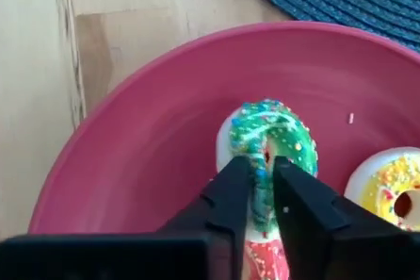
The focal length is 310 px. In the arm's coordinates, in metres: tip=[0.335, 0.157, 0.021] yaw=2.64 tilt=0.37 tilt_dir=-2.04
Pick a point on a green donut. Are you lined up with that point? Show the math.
Green donut: pixel (265, 143)
Going straight down, the gripper lands at: (255, 159)
Offset right in the image ≈ 0.002 m
Offset up in the image ≈ 0.009 m
Image right, in the arm's axes = (cos(yaw), sin(yaw)) = (cos(2.64), sin(2.64)) = (-0.877, 0.481)
Image up, in the arm's axes = (-sin(yaw), cos(yaw)) = (-0.481, -0.877)
Move = offset right · image right + offset up · image up = 0.002 · (-0.877, 0.481) + 0.009 · (-0.481, -0.877) = (-0.006, -0.007) m
New position = tip + move = (0.335, 0.157) + (-0.006, -0.007) = (0.329, 0.150) m
Distance to move = √((-0.006)² + (-0.007)²) = 0.009 m
Lined up (within 0.02 m)? 0.009 < 0.02, so yes
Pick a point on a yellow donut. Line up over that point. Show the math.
Yellow donut: pixel (407, 191)
Going straight down, the gripper lands at: (255, 159)
Offset right in the image ≈ 0.058 m
Offset up in the image ≈ -0.010 m
Image right, in the arm's axes = (cos(yaw), sin(yaw)) = (cos(2.64), sin(2.64)) = (-0.877, 0.481)
Image up, in the arm's axes = (-sin(yaw), cos(yaw)) = (-0.481, -0.877)
Move = offset right · image right + offset up · image up = 0.058 · (-0.877, 0.481) + (-0.010) · (-0.481, -0.877) = (-0.046, 0.037) m
New position = tip + move = (0.335, 0.157) + (-0.046, 0.037) = (0.289, 0.194) m
Distance to move = √((-0.046)² + 0.037²) = 0.059 m
Lined up before moving (within 0.02 m)? 0.059 ≥ 0.02, so no
